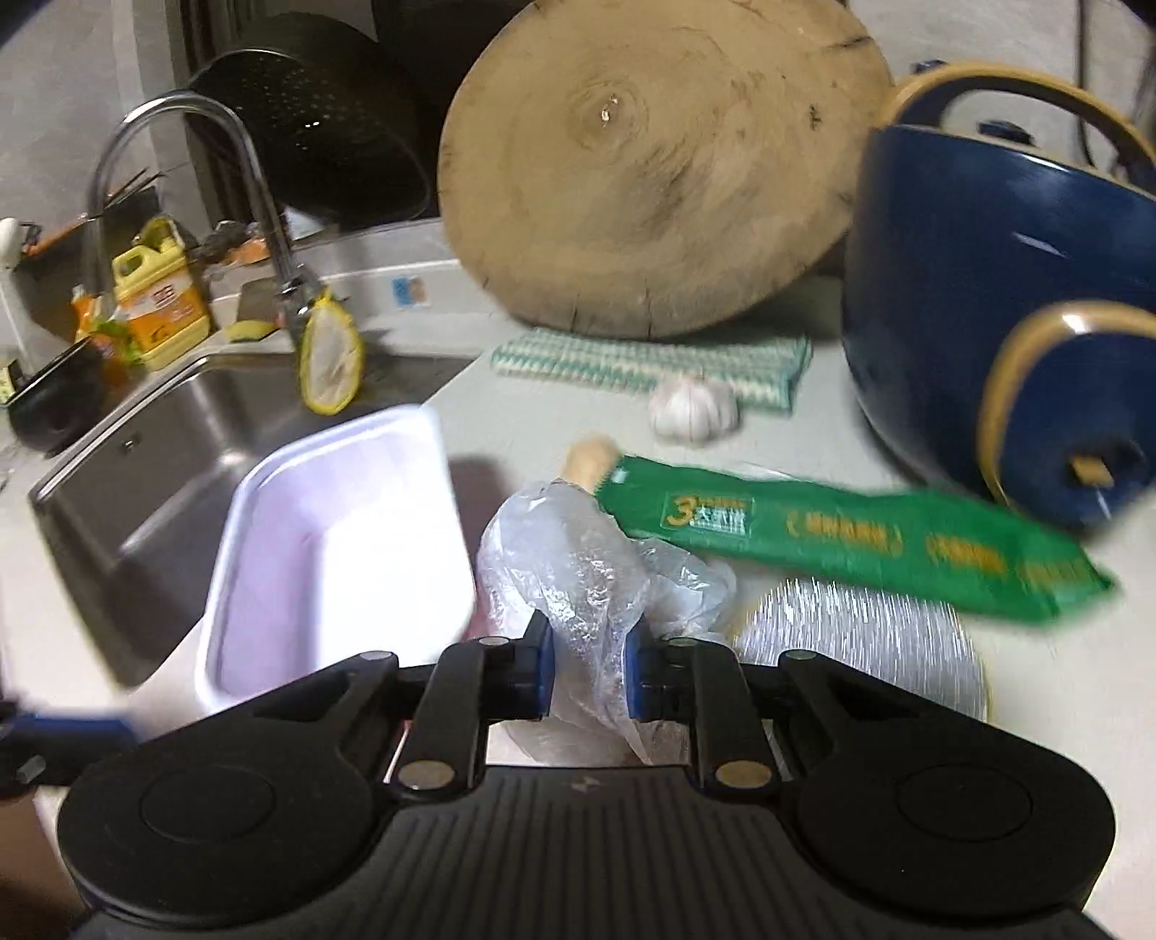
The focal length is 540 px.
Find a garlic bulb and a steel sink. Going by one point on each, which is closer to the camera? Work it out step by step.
Garlic bulb: at (694, 416), depth: about 29.8 cm
Steel sink: at (166, 463), depth: about 69.2 cm
Depths: 29.8 < 69.2
Answer: garlic bulb
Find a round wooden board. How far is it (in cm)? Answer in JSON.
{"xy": [650, 160], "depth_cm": 32.8}
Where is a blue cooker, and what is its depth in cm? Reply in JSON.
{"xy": [1012, 304], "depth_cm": 14.0}
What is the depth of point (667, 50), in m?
0.285
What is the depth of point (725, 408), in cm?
30.6
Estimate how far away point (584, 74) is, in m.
0.325
